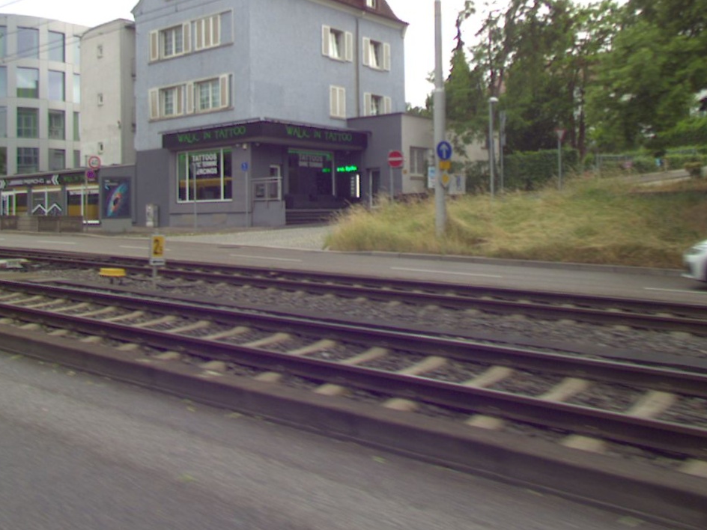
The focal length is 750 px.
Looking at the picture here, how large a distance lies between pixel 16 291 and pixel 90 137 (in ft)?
127

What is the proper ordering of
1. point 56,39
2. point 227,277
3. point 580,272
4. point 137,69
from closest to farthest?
point 227,277 < point 580,272 < point 137,69 < point 56,39

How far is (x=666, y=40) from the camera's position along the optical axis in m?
20.5

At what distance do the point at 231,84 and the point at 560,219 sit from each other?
18821 millimetres

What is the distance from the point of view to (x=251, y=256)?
902 inches

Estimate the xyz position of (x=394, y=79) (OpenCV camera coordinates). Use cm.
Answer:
(239, -1053, 4312)

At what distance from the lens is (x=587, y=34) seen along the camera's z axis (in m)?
48.4

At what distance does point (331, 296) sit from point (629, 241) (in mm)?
9391

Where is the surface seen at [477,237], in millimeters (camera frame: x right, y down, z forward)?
(3648, -811, 22457)

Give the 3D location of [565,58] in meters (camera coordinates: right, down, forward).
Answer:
(12.68, -12.06, 44.76)

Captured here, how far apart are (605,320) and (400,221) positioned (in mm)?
17246

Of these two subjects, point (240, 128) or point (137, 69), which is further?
point (137, 69)

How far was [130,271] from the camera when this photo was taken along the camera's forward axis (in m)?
15.7

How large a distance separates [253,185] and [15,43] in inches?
1642

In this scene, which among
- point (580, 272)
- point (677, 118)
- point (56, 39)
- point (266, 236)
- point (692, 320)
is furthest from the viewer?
point (56, 39)

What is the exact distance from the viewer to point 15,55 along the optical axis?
63219 mm

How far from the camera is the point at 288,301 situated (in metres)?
11.1

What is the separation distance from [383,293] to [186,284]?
411cm

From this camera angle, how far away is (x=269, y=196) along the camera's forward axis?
3330 centimetres

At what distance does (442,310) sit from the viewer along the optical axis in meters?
10.6

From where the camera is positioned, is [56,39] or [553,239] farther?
[56,39]

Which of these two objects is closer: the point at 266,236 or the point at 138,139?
the point at 266,236

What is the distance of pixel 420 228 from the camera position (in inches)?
964
